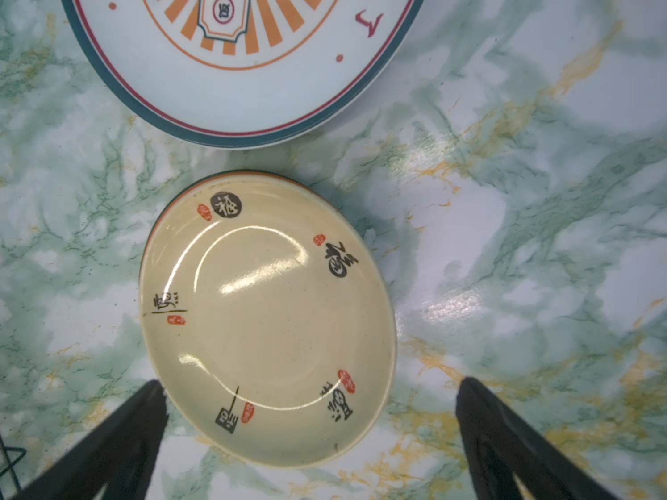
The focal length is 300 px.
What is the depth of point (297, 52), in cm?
13.9
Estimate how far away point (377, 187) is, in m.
0.171
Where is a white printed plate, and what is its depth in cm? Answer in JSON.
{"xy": [242, 34], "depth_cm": 14.3}
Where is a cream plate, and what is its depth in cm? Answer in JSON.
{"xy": [264, 322], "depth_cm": 18.0}
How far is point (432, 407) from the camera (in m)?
0.187
